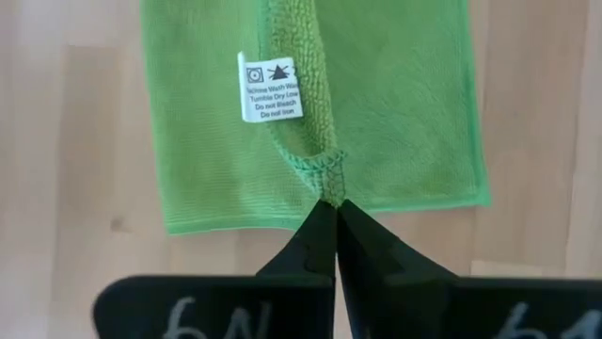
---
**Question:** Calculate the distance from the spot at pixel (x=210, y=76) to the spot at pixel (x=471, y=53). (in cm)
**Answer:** roughly 16.0 cm

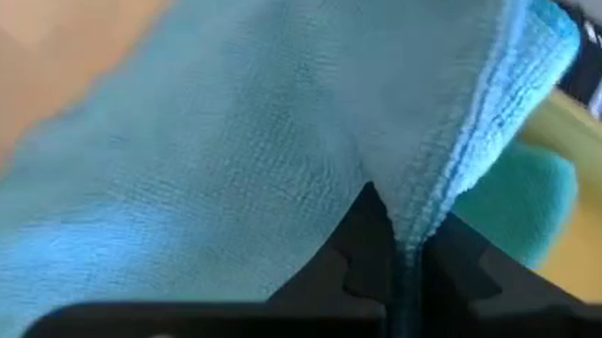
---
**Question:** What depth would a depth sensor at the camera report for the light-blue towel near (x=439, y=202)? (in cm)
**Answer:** roughly 7.9 cm

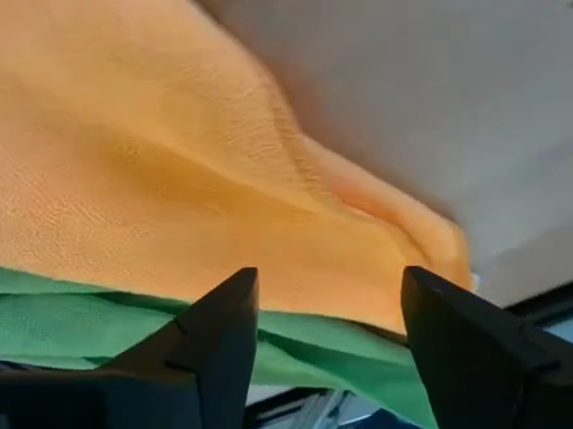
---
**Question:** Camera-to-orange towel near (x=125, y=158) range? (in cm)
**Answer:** roughly 14.9 cm

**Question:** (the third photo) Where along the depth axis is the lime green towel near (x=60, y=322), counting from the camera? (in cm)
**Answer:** roughly 20.3 cm

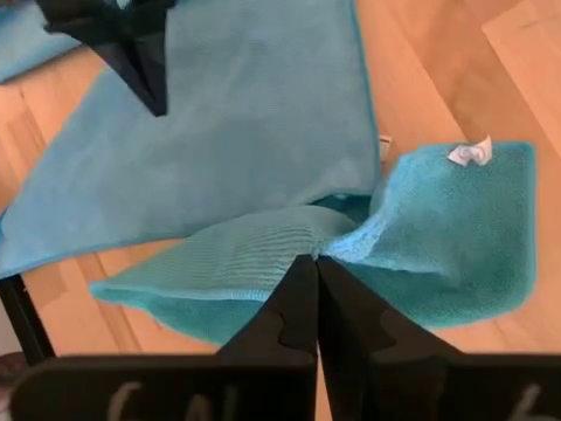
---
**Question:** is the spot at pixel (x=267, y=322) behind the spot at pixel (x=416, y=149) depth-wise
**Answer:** no

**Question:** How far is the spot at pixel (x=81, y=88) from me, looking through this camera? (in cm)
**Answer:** roughly 36.0 cm

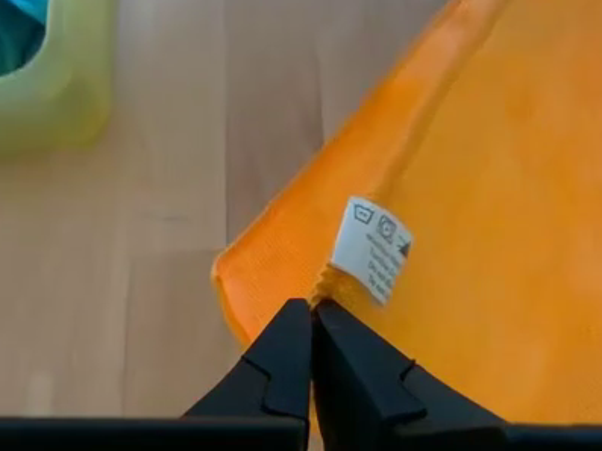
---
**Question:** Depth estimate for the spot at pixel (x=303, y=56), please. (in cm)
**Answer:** roughly 25.0 cm

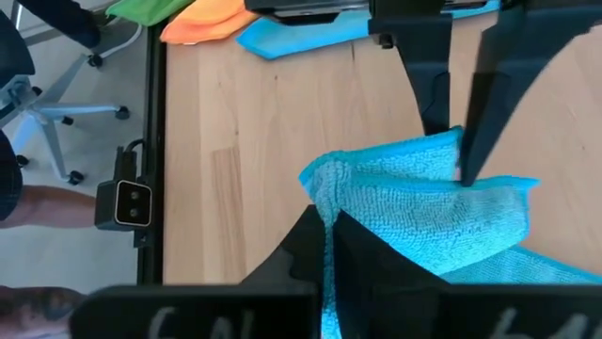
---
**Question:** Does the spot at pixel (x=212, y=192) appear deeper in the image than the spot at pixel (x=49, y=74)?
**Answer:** no

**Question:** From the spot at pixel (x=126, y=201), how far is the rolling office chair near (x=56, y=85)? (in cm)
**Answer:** roughly 180.8 cm

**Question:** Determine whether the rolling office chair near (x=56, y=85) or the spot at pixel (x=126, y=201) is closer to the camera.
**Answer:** the spot at pixel (x=126, y=201)

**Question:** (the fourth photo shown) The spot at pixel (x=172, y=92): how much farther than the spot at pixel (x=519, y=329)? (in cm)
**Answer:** roughly 6.6 cm

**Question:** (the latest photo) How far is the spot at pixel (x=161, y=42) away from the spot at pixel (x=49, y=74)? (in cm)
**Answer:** roughly 188.9 cm

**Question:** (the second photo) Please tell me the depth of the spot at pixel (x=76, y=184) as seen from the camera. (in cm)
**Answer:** roughly 15.9 cm

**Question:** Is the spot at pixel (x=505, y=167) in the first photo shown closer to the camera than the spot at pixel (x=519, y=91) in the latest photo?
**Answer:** no

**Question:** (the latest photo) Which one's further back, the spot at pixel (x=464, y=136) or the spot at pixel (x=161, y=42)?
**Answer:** the spot at pixel (x=161, y=42)

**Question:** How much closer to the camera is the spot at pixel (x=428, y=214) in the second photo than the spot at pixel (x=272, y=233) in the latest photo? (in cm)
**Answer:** 22.1 cm

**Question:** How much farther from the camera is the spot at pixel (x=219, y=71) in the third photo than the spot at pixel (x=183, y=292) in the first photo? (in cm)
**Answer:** 9.1 cm

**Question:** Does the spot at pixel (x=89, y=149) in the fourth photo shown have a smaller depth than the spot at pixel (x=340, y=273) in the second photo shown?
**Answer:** no

